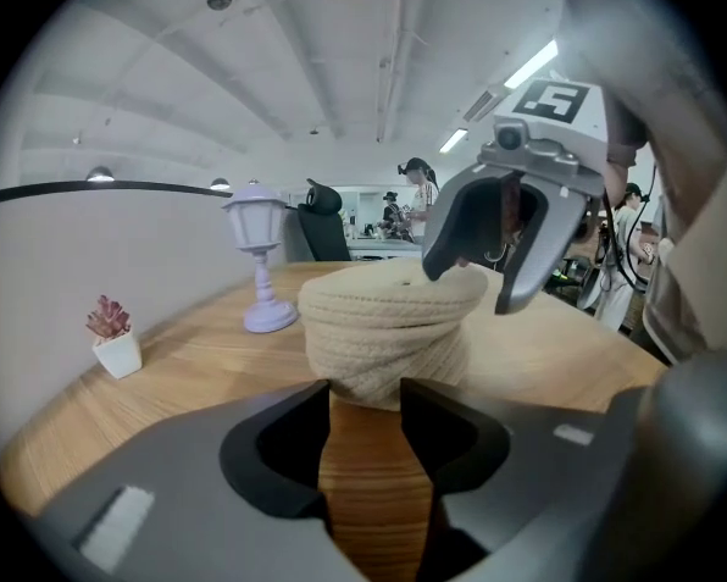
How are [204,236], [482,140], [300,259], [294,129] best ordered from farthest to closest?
[294,129] → [482,140] → [300,259] → [204,236]

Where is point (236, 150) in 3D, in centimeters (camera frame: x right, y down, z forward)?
(-403.9, -443.7, 431.8)

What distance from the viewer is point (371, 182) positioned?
16.529 feet

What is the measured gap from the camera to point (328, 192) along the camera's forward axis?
0.97m

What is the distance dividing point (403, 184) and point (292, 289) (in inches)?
226.28

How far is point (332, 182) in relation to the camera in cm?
507.6

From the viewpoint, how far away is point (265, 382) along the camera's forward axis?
0.14m

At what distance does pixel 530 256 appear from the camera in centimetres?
7.8

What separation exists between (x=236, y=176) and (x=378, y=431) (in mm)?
7478

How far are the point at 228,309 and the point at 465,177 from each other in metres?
0.39

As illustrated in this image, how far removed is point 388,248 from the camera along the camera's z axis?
1393mm

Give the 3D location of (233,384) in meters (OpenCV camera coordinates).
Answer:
(-0.116, 0.083, 0.134)

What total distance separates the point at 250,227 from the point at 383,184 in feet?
19.00

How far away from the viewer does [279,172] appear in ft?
16.16

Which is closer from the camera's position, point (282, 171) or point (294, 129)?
point (294, 129)

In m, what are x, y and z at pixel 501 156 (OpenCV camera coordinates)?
(0.107, -0.105, 0.104)

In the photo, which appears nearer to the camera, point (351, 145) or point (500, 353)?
point (500, 353)

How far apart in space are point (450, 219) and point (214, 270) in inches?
20.00

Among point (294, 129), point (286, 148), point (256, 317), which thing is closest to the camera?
point (256, 317)

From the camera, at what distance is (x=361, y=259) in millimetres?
1420

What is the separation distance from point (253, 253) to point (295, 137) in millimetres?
6469

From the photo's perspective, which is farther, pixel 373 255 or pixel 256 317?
pixel 373 255

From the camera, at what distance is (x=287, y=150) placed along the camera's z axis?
182.45 inches
